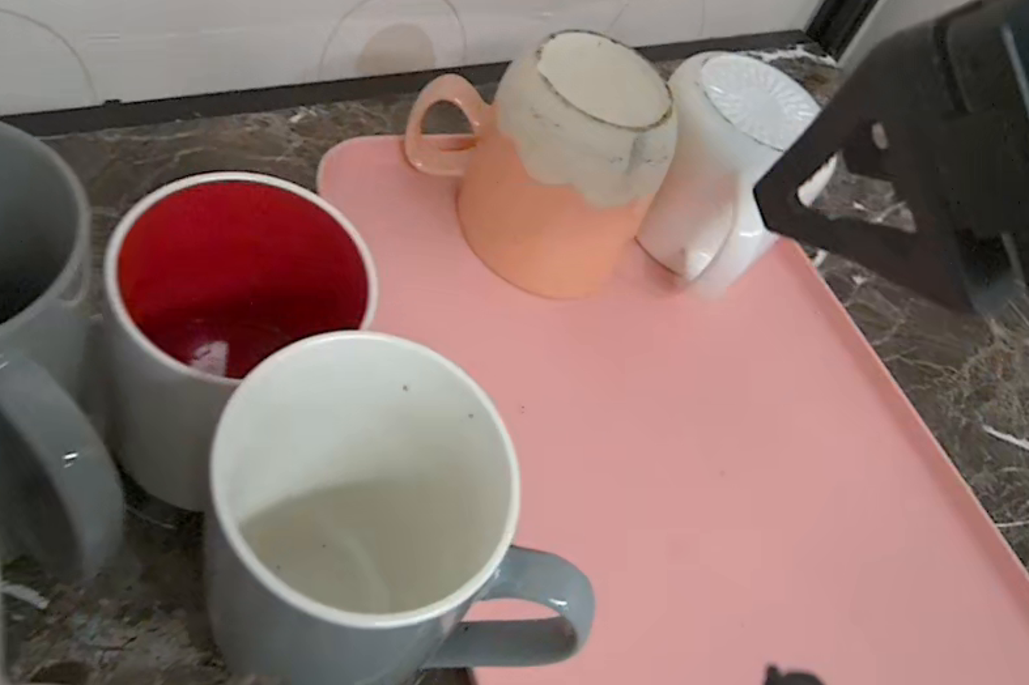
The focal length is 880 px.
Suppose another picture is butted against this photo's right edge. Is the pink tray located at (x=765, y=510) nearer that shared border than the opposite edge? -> yes
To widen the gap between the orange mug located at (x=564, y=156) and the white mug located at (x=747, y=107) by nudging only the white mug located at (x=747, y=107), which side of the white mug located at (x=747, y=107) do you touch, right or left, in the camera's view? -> left
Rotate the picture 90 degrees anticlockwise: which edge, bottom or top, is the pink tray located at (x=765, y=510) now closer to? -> top
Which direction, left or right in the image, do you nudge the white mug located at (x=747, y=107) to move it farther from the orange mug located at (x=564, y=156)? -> right
